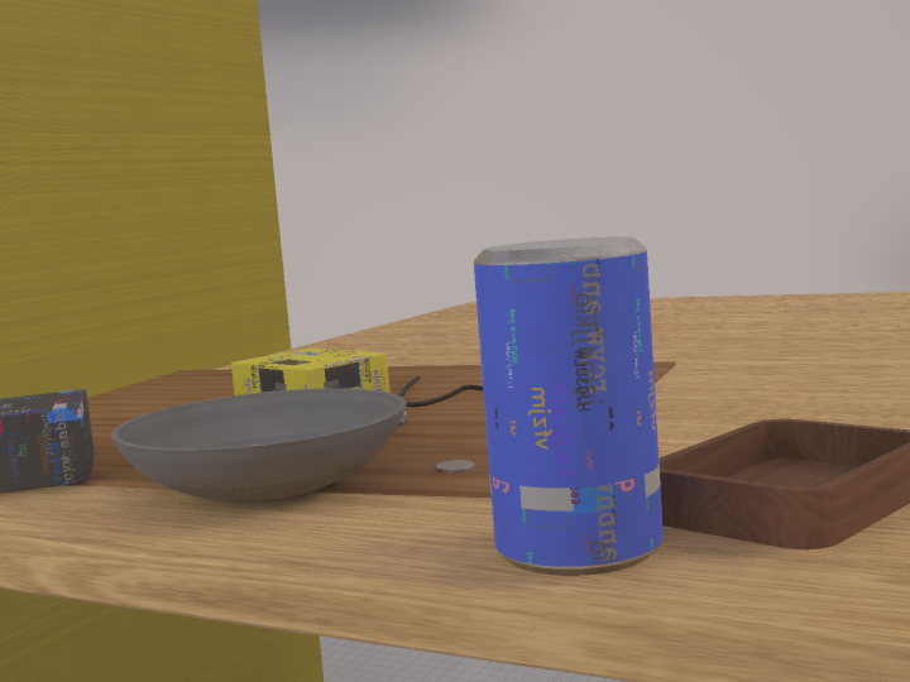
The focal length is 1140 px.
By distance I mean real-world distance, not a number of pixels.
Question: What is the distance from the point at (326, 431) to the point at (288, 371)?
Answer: Around 16.2 centimetres

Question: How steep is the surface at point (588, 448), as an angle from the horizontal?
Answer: Around 90°

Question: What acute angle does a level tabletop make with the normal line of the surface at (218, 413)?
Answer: Around 29°

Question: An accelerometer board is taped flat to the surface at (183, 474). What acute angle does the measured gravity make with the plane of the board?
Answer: Around 37°

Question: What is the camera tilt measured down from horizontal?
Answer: Around 7°

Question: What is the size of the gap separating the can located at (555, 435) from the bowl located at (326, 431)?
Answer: Around 9.1 centimetres

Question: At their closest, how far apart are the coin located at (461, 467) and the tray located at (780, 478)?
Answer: Around 11.9 centimetres

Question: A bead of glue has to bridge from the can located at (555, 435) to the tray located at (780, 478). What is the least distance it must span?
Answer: Around 1.2 centimetres

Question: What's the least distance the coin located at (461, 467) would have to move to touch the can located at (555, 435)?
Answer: Around 10.5 centimetres

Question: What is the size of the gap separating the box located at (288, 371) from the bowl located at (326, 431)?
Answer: Around 11.9 centimetres

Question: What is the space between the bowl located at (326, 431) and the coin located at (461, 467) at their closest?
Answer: Around 2.8 centimetres

